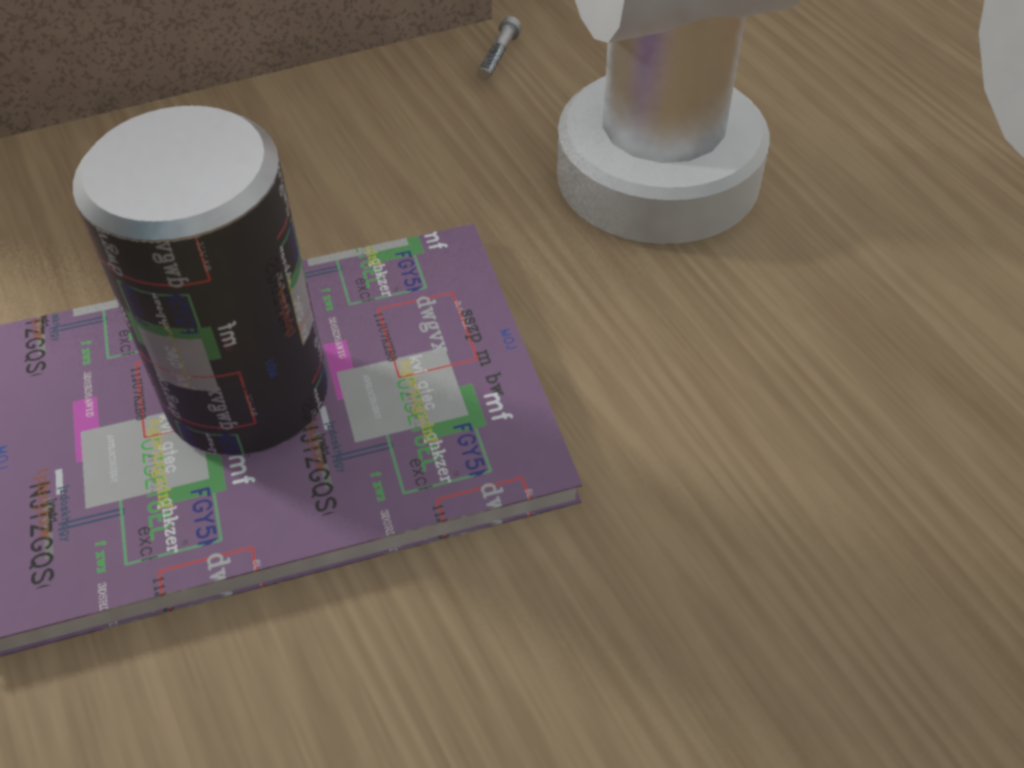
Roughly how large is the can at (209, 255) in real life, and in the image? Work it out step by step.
Real span ≈ 13.1 cm
Edge pixels: (149, 112), (287, 440)
Apparent span = √((287 - 149)² + (440 - 112)²) = 356 px
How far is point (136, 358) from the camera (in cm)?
45.9
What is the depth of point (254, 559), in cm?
39.7
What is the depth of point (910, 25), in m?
0.63
